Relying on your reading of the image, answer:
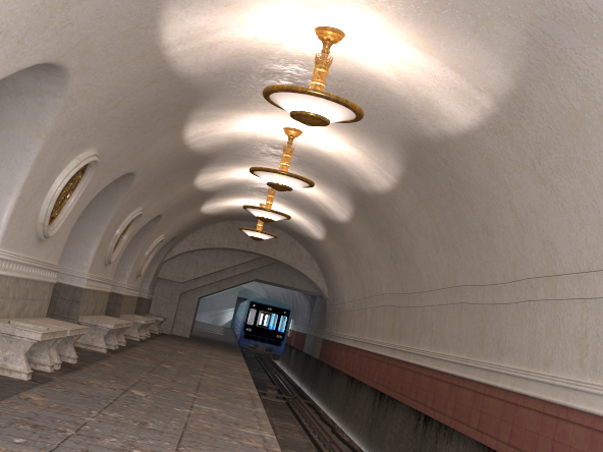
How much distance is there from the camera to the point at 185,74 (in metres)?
10.2

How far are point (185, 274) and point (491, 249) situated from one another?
61.7 feet

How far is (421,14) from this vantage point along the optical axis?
305 inches

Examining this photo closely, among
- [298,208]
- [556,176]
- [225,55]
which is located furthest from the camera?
[298,208]

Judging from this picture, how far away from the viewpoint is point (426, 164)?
11.5 m

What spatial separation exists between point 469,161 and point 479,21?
2.96 meters

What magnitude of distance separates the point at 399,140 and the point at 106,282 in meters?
7.90

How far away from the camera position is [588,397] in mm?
7758

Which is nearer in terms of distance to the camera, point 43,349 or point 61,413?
point 61,413

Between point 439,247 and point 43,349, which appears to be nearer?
point 43,349

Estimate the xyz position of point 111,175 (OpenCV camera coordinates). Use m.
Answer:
(-2.65, -0.70, 12.67)

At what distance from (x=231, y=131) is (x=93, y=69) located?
18.6ft

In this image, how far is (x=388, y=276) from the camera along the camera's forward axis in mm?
17485

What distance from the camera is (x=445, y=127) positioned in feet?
32.5

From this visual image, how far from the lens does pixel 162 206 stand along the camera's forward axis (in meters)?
18.7

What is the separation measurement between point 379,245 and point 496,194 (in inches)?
297

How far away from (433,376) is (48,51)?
818cm

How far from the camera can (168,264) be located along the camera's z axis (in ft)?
93.5

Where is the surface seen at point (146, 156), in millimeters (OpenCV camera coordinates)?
(-2274, -1020, 13299)

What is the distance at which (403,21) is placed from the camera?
804cm

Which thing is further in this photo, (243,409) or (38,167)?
(243,409)

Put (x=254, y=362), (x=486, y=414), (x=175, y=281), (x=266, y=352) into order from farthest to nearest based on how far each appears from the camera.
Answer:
(x=254, y=362) → (x=266, y=352) → (x=175, y=281) → (x=486, y=414)

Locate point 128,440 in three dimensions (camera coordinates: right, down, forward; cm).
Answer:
(-132, 164, 687)
